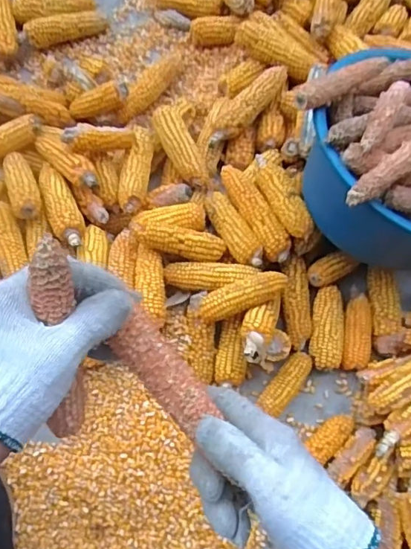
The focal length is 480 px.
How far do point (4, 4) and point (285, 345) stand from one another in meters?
0.86

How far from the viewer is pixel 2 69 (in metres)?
1.00

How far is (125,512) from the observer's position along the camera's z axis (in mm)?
672

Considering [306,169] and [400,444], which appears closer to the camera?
[400,444]

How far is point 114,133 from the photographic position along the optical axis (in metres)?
0.81

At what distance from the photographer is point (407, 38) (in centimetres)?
104.4

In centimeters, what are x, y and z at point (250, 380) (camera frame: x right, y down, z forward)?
(7.2, 17.6, 78.8)

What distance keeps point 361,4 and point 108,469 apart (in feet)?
3.22

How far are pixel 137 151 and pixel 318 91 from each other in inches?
11.76

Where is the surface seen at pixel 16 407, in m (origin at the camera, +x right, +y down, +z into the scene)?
(-0.115, 0.081, 0.275)

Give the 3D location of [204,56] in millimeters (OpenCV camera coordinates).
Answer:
(-9, -418, 1034)

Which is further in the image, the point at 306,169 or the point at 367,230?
the point at 306,169

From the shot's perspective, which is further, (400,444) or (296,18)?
(296,18)

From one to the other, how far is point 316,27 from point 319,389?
2.157 feet

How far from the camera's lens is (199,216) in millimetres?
795

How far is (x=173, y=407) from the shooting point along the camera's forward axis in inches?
12.85

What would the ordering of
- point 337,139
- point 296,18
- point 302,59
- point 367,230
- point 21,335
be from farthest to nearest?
point 296,18
point 302,59
point 367,230
point 337,139
point 21,335

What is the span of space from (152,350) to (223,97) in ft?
2.43

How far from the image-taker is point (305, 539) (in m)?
0.28

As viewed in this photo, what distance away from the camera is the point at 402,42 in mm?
1046

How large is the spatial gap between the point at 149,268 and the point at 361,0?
69.7 centimetres

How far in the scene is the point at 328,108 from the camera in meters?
0.72

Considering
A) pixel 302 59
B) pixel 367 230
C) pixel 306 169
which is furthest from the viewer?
pixel 302 59
